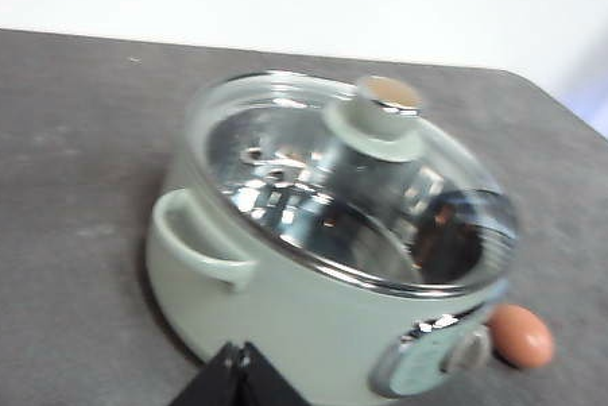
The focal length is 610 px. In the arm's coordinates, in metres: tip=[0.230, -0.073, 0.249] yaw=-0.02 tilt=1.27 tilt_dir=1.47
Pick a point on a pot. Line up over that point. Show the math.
Pot: at (309, 306)
Going straight down, the gripper lands: below the image
Error right in the image ≈ 0.074 m
Error up in the image ≈ 0.157 m
Image right, in the arm's axes = (cos(yaw), sin(yaw)) = (cos(-0.02), sin(-0.02)) = (1.000, -0.020)
Image up, in the arm's axes = (-sin(yaw), cos(yaw)) = (0.020, 1.000)
Move = error right × image right + error up × image up = 0.074 × (1.000, -0.020) + 0.157 × (0.020, 1.000) = (0.077, 0.156) m
New position = tip + move = (0.230, -0.073) + (0.077, 0.156) = (0.307, 0.083) m
Distance to move = √(0.077² + 0.156²) = 0.174 m
Lined up before moving (within 0.02 m)? 0.174 ≥ 0.02, so no
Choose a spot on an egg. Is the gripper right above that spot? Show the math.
Egg: at (525, 337)
Going straight down, the gripper lands: below the image
Error right in the image ≈ 0.297 m
Error up in the image ≈ 0.258 m
Image right, in the arm's axes = (cos(yaw), sin(yaw)) = (cos(-0.02), sin(-0.02)) = (1.000, -0.020)
Image up, in the arm's axes = (-sin(yaw), cos(yaw)) = (0.020, 1.000)
Move = error right × image right + error up × image up = 0.297 × (1.000, -0.020) + 0.258 × (0.020, 1.000) = (0.302, 0.252) m
New position = tip + move = (0.230, -0.073) + (0.302, 0.252) = (0.532, 0.179) m
Distance to move = √(0.302² + 0.252²) = 0.393 m
Lined up (within 0.02 m)? 0.393 ≥ 0.02, so no
